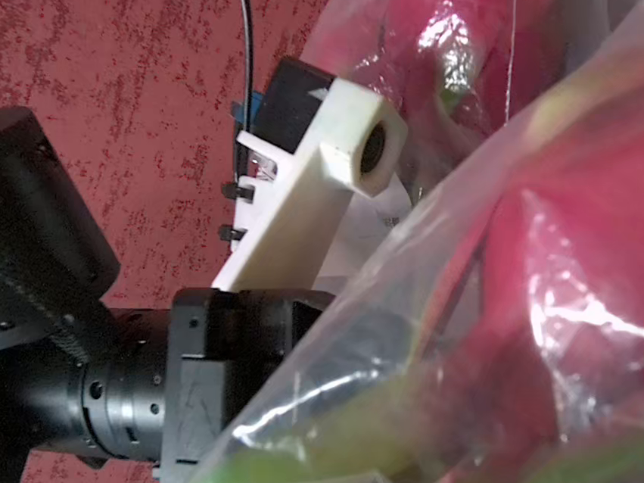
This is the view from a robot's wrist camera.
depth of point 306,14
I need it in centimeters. approx. 69.6 cm
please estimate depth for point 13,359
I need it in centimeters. approx. 21.6 cm
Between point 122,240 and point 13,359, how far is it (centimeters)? approx. 44.5 cm
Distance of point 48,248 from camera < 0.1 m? no
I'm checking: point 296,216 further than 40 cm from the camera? no
